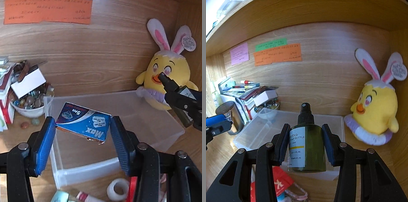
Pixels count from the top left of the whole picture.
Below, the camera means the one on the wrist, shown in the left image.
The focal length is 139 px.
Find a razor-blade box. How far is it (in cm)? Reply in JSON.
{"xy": [82, 124], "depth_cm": 11.4}
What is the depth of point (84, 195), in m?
0.16
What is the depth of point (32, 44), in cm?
30.5
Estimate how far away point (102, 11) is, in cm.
31.0
